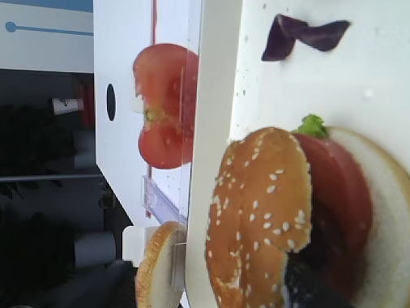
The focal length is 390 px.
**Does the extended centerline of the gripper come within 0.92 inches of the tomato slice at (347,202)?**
no

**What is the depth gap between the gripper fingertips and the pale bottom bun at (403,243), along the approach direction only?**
1.1 inches

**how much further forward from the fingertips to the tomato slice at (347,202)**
1.6 inches

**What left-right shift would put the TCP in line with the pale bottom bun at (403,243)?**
right: 2.8 inches

